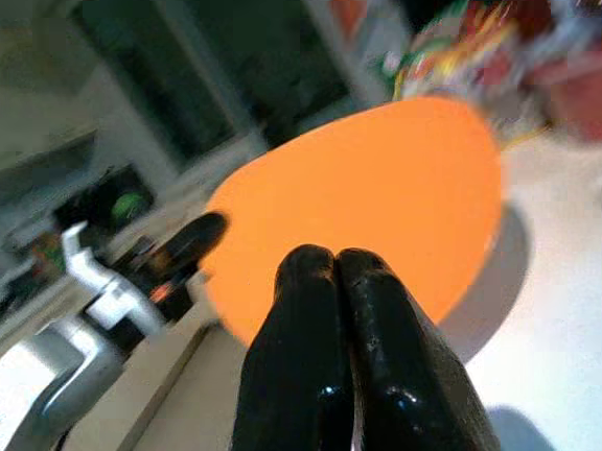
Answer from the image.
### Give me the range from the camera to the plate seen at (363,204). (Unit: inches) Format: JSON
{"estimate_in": 11.9}

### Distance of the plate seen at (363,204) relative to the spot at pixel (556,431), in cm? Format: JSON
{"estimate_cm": 17.2}

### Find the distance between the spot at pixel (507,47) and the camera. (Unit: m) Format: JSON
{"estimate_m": 0.473}

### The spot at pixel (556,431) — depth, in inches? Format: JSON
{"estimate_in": 7.8}

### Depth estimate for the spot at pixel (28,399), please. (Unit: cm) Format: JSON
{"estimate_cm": 24.2}

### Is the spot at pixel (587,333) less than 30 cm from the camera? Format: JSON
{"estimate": true}

